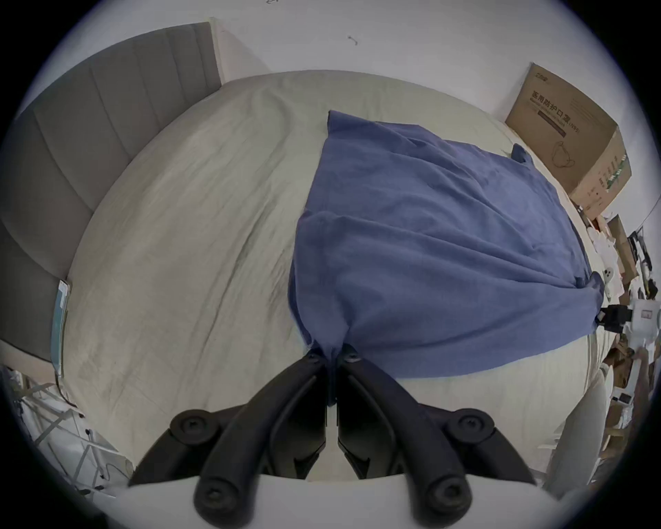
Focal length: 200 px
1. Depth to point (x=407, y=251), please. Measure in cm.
That's 15.4 centimeters.
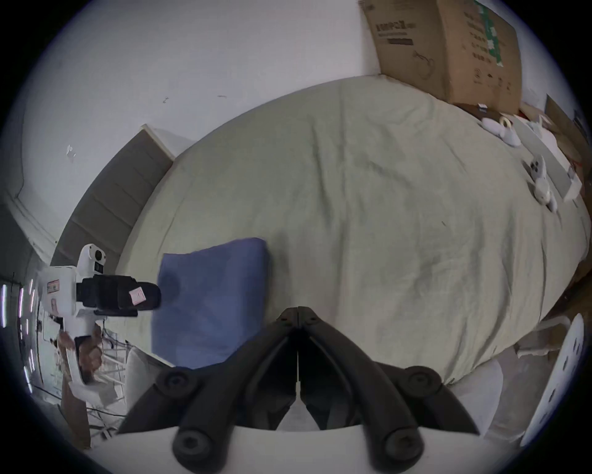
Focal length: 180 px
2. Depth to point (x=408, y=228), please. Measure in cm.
That's 18.7 centimeters.
